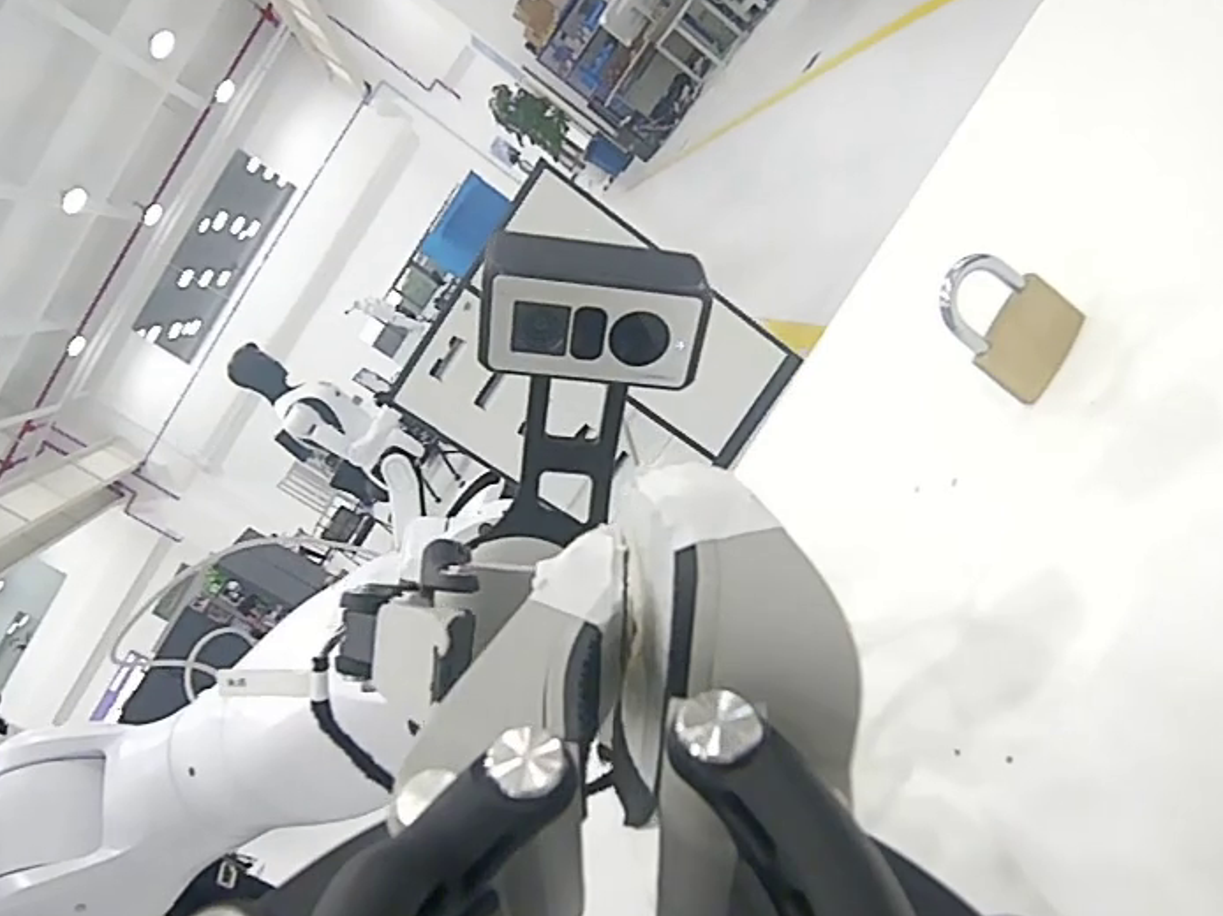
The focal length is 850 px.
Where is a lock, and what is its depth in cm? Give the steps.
Position in the image: (1026, 344)
Edge pixels: (976, 357), (1036, 277)
Size in pixels = √((1036 − 976)² + (357 − 277)²) = 100 px
Actual size ≈ 4.1 cm
Distance from the camera = focal length × actual size / size in pixels = 850 × 4.1 / 100 = 34.8 cm
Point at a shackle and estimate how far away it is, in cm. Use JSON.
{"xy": [959, 270], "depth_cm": 35.9}
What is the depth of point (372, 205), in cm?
603.3
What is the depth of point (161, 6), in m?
5.173
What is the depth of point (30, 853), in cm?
43.9
